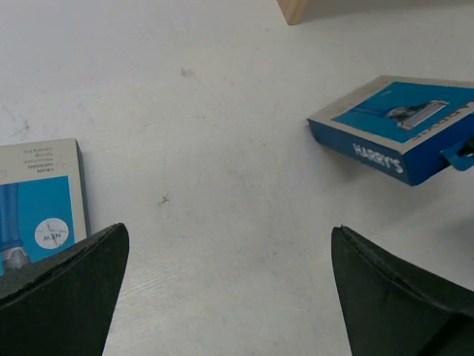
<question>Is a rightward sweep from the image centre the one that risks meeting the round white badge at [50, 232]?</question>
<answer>No</answer>
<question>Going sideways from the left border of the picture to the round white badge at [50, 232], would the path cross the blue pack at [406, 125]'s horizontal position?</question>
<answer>No</answer>
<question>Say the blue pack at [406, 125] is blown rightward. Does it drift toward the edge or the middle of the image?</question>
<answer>The edge</answer>
